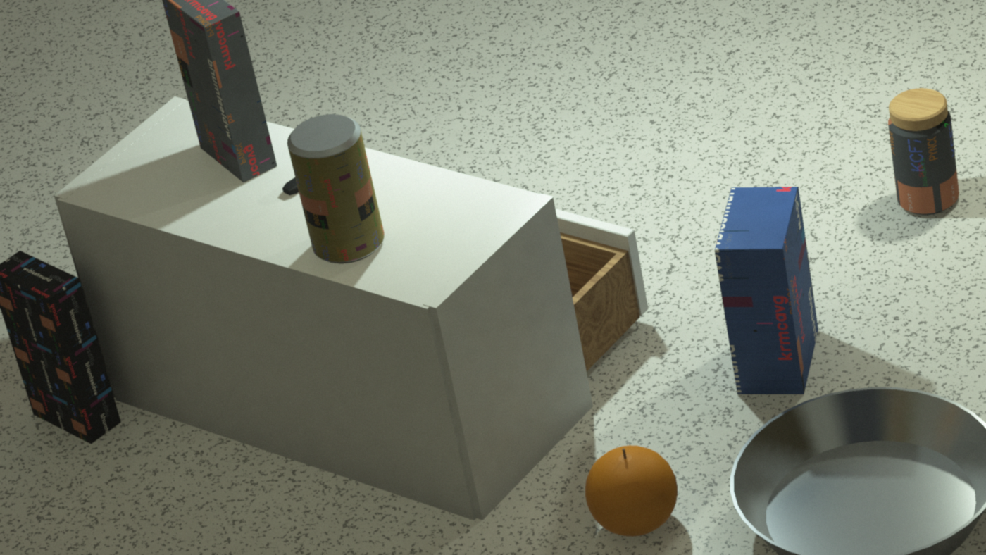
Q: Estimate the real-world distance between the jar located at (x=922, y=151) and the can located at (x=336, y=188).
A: 0.65 metres
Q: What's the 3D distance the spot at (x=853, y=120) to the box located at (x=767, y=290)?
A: 0.47 metres
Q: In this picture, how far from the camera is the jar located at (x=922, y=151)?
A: 3.32 metres
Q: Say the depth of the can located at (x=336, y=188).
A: 2.99 metres
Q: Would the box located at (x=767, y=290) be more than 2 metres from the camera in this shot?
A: yes
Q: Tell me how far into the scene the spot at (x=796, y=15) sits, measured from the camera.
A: 3.72 metres
